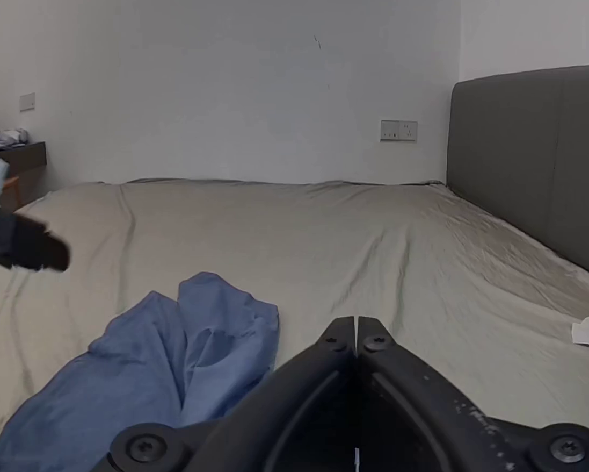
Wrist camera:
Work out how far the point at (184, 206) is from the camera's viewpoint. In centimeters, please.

approximately 109.5 centimeters

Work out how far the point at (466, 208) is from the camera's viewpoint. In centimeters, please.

approximately 99.5 centimeters

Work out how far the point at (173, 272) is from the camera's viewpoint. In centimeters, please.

approximately 65.6 centimeters

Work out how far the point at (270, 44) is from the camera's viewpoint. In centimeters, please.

approximately 118.6 centimeters

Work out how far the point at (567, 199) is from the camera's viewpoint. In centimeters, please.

approximately 53.4 centimeters

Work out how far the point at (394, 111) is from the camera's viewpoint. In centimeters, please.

approximately 125.7 centimeters

